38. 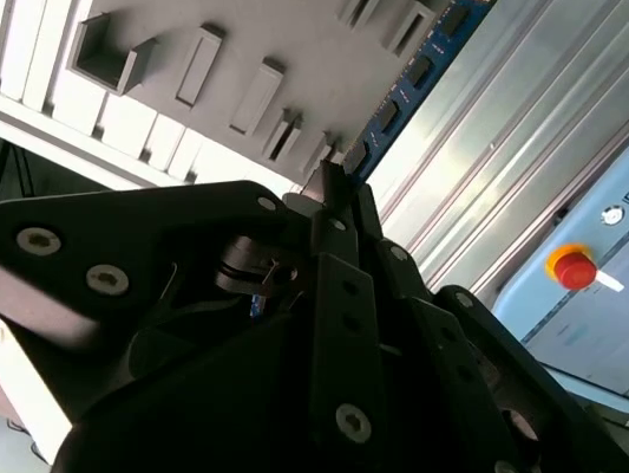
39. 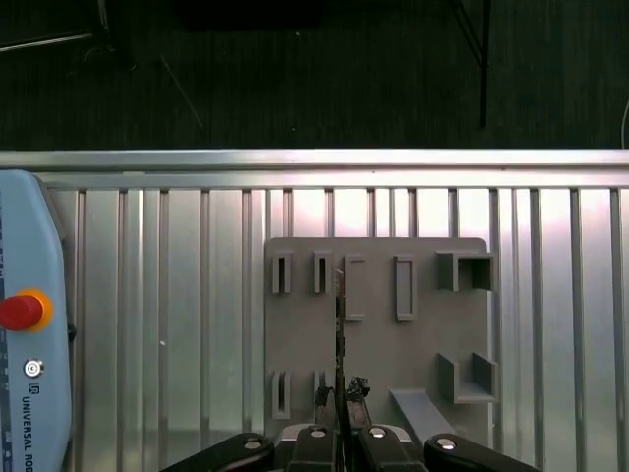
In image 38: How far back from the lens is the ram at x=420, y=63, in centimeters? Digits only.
15.5
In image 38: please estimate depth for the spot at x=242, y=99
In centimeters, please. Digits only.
33.6
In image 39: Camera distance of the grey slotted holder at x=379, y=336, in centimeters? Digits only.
36.2
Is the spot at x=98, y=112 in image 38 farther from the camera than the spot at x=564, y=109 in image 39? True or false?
false
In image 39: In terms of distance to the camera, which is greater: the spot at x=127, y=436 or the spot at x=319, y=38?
spot at x=319, y=38
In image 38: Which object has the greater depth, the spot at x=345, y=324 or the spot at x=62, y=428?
spot at x=345, y=324
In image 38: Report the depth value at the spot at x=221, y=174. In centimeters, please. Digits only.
38.3
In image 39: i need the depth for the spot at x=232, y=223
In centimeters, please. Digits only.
37.1
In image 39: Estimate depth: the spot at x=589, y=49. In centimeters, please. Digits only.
118.2
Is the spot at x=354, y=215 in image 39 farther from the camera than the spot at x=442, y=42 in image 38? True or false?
true
